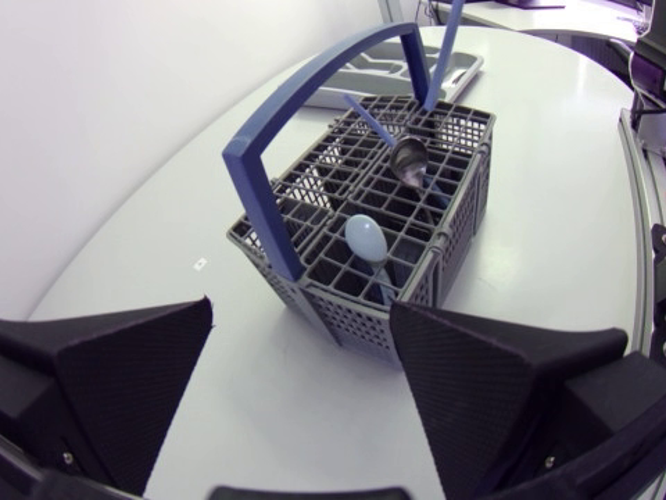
- Along the viewing direction, how far away is the point at 505,140?
- about 390 mm
- between the point at 396,314 and the point at 179,43 which is further from camera
- the point at 179,43
- What's the 3D distance the point at 505,65 to the point at 179,43?
- about 764 mm
- Which one is farther, camera-wise: the point at 161,150 or the point at 505,65?
- the point at 161,150
